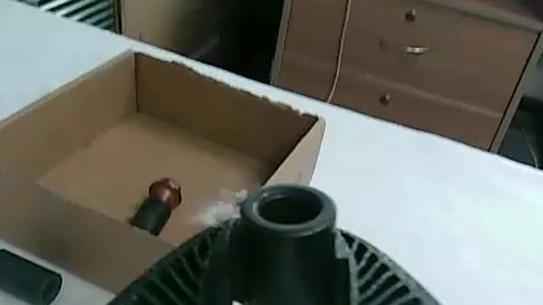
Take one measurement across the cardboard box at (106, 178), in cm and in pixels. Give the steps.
True size ≈ 18.0 cm
Edge pixels: (3, 238), (253, 95)
Apparent size = √((253 - 3)² + (238 - 95)²) = 288 px
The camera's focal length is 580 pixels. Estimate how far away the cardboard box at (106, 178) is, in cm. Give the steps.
Depth = focal length × true size / apparent size = 580 × 18.0 / 288 = 36.2 cm
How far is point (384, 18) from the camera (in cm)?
165.4
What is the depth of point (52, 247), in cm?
30.3
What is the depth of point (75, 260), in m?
0.300
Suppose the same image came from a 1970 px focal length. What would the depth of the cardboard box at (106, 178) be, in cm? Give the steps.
Depth = focal length × true size / apparent size = 1970 × 18.0 / 288 = 123.1 cm
